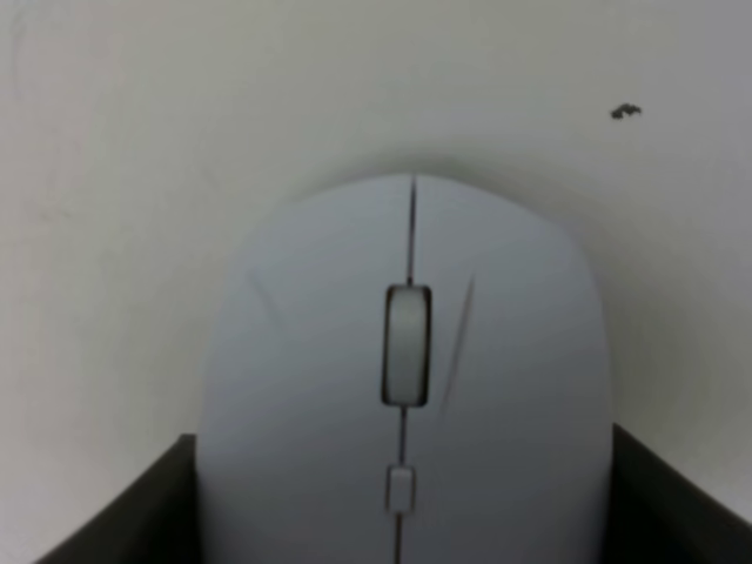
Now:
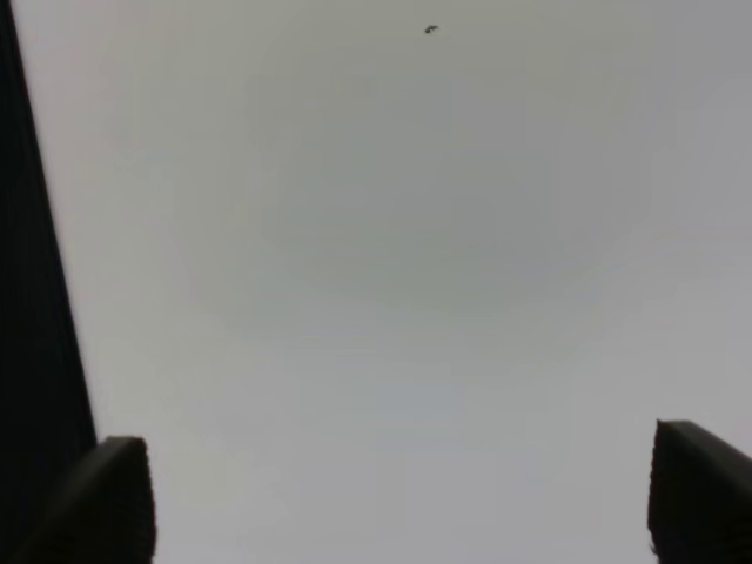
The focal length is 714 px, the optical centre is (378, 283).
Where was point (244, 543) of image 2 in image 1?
out of view
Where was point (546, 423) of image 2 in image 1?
out of view
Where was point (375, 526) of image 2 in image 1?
out of view
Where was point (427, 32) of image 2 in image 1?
[624, 112]
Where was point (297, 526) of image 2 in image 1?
out of view
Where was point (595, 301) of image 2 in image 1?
out of view
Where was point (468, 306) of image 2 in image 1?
out of view
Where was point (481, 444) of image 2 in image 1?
out of view
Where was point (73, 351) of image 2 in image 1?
out of view
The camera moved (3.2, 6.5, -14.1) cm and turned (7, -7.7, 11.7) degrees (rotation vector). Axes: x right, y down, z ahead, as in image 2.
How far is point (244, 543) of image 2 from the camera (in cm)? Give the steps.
In image 1: out of view, so can't triangulate
Estimated depth ≈ 29.0 cm
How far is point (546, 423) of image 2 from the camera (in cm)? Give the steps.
In image 1: out of view, so can't triangulate
Estimated depth ≈ 26.9 cm
